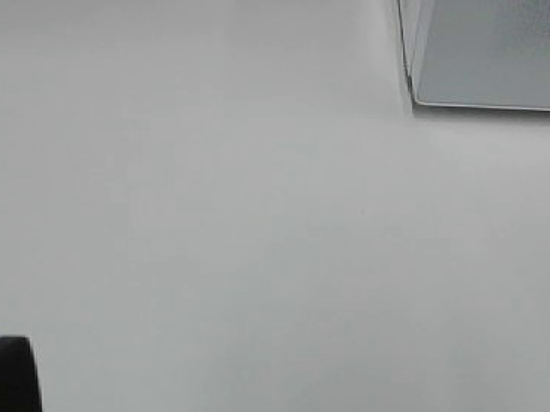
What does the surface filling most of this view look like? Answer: It is a plain, smooth, pale grey or white surface.
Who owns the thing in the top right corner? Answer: Can't tell from the photo.
Using depth, how far is the spot at pixel 105,240 from the flat white bench at 240,167, in metres? Answer: approximately 0.090 meters
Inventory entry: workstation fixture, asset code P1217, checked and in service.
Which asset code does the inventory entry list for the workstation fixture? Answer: P1217
Give me the range from the camera to the flat white bench at 240,167. [metres] Answer: approximately 0.449 meters
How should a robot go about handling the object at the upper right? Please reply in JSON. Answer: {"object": "grey, straight-edged object at upper right", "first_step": "move the camera to see all of it", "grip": "gentle, along an edge", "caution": "its material and weight are unclear"}
